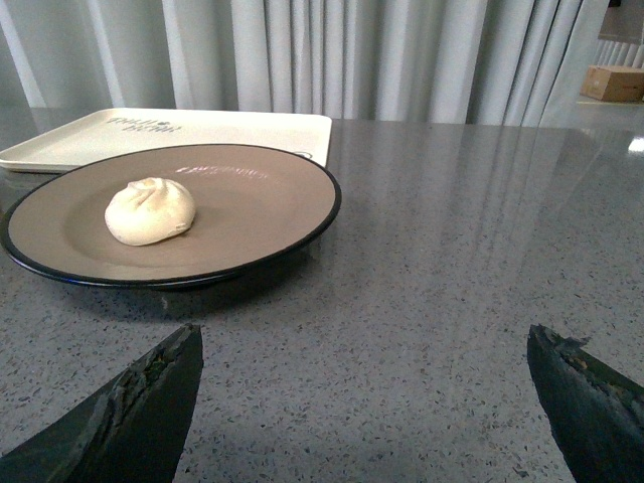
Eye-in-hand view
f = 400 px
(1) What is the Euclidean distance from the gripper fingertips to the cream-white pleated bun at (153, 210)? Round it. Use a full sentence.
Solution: The straight-line distance between the gripper tips and the cream-white pleated bun at (153, 210) is 21 cm.
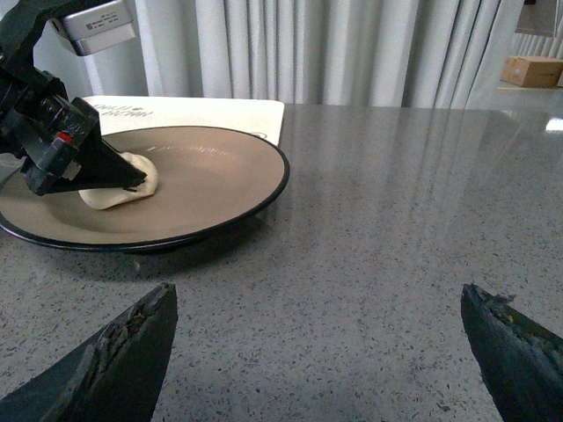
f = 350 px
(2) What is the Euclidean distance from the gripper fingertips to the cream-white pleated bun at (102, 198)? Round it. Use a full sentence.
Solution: The straight-line distance between the gripper tips and the cream-white pleated bun at (102, 198) is 24 cm.
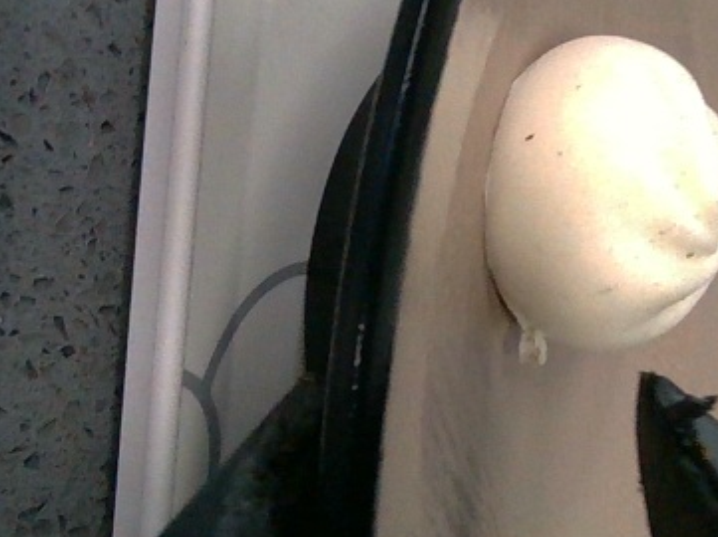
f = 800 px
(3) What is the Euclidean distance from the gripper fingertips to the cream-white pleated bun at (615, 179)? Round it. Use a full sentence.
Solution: The straight-line distance between the gripper tips and the cream-white pleated bun at (615, 179) is 5 cm.
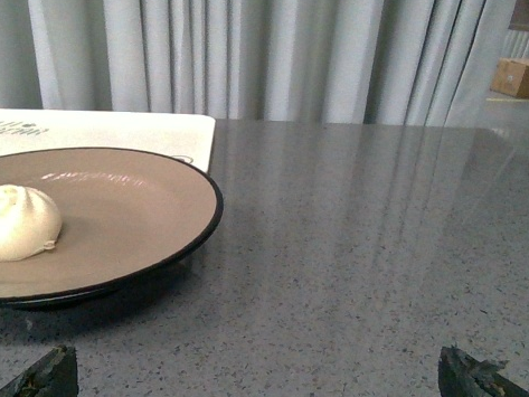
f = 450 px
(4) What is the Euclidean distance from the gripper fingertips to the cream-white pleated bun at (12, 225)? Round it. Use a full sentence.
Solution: The straight-line distance between the gripper tips and the cream-white pleated bun at (12, 225) is 21 cm.
